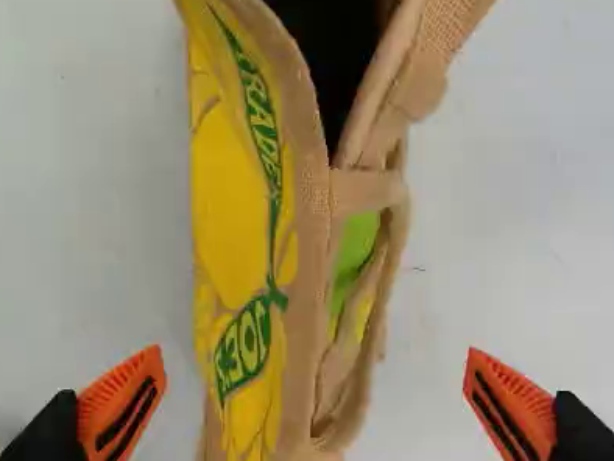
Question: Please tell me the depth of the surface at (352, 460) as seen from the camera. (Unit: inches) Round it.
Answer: Close to 19 in.

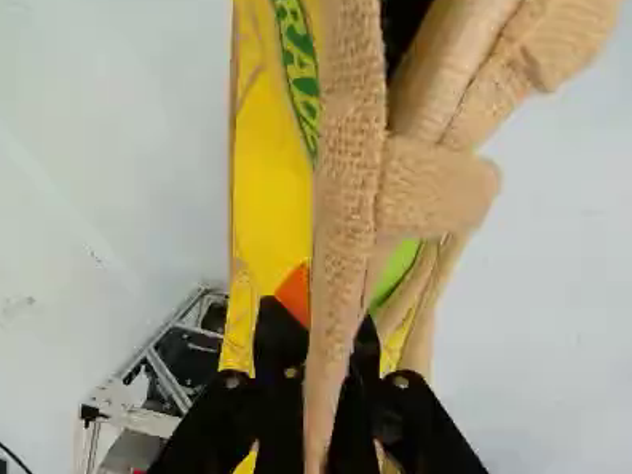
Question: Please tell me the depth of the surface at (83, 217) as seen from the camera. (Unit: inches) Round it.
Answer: Close to 40 in.

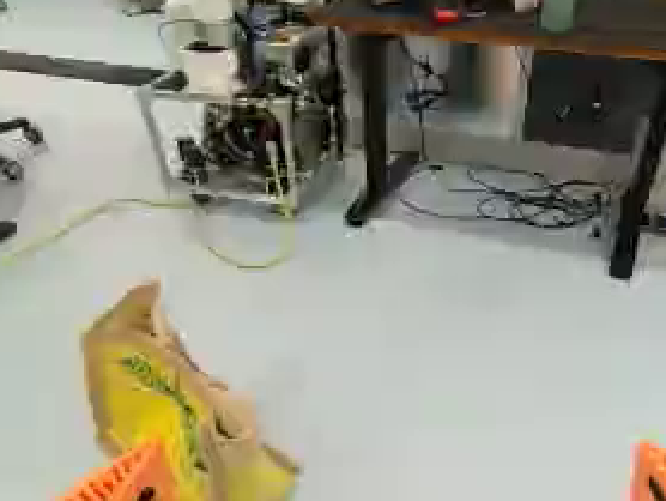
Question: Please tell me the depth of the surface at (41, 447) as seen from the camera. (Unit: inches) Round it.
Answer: Close to 50 in.

